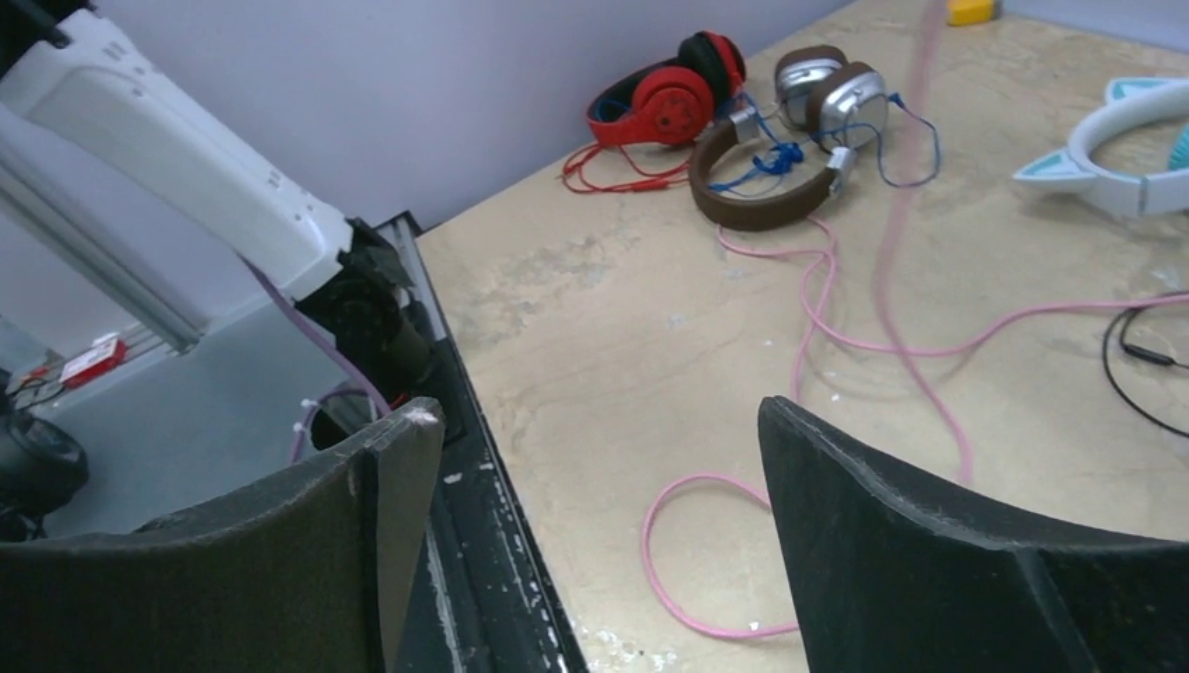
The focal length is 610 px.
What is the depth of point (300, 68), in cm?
63.9
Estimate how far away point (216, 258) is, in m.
0.715
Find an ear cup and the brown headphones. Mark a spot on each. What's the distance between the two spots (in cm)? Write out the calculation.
Ear cup: pixel (670, 98), depth: about 63.6 cm
Brown headphones: pixel (832, 91), depth: about 55.4 cm
Gap across the image: about 14.1 cm
Depth gap = 63.6 - 55.4 = 8.2 cm
Straight-line distance = sqrt(gap across the image^2 + depth gap^2) = sqrt(14.1^2 + 8.2^2) = 16.3 cm
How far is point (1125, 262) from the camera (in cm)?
42.3
